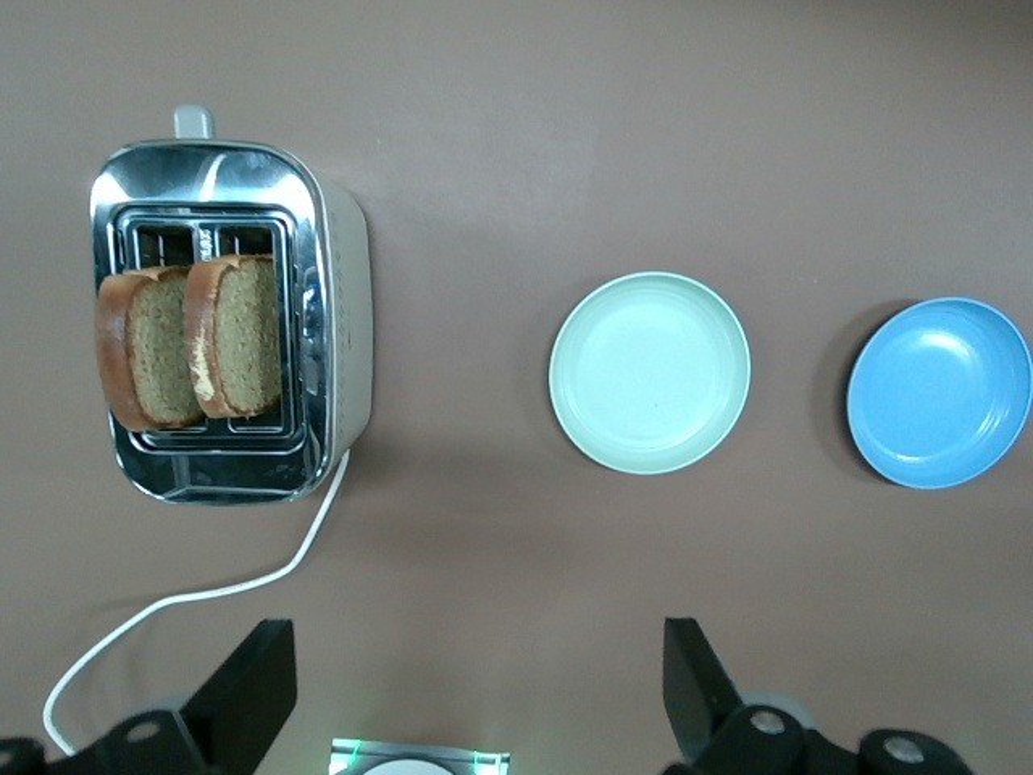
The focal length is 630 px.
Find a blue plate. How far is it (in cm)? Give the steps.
Position in the image: (943, 391)
Edges: (939, 299), (939, 488)
Size in pixels = 488 - 299 = 189 px
Real size ~ 19.6 cm
Depth = focal length * real size / size in pixels = 630 * 19.6 / 189 = 65.3 cm
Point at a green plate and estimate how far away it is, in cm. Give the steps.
Position in the image: (648, 370)
Edges: (650, 272), (650, 473)
Size in pixels = 473 - 272 = 201 px
Real size ~ 19.9 cm
Depth = focal length * real size / size in pixels = 630 * 19.9 / 201 = 62.4 cm
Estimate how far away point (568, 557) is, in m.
0.66
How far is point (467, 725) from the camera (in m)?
0.69
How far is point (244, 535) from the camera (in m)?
0.63
